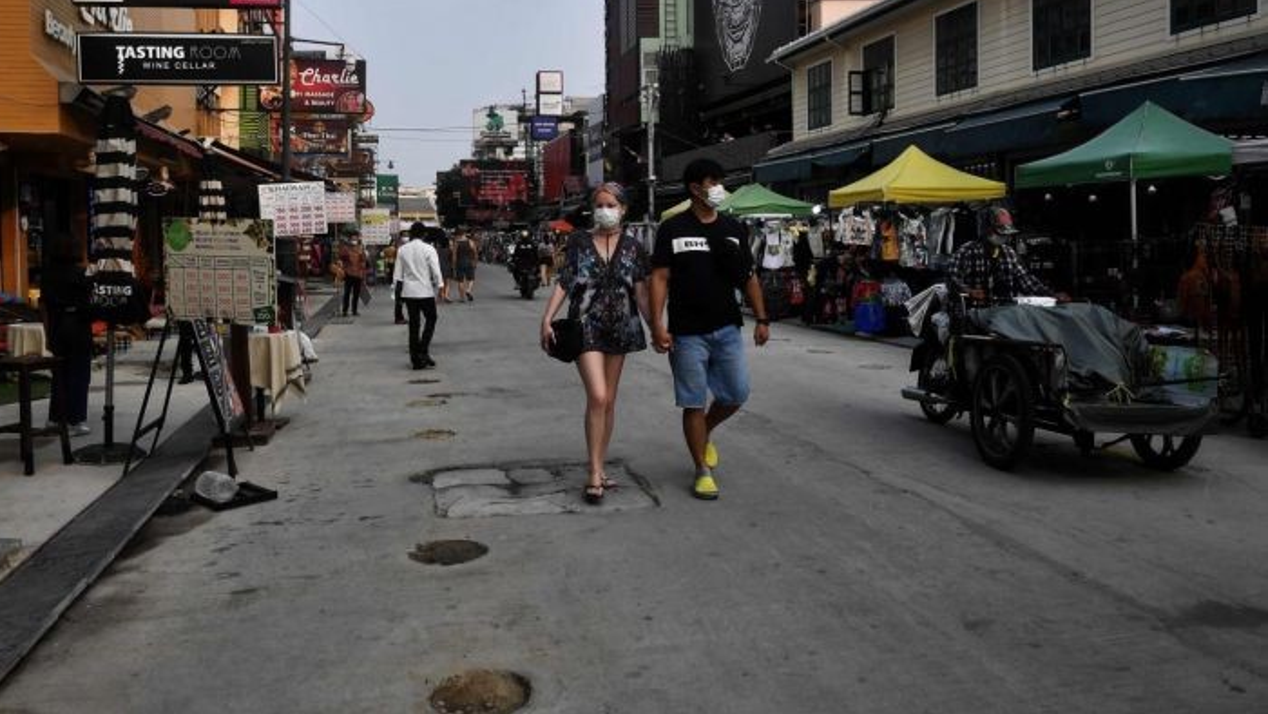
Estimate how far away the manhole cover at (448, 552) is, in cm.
525.0
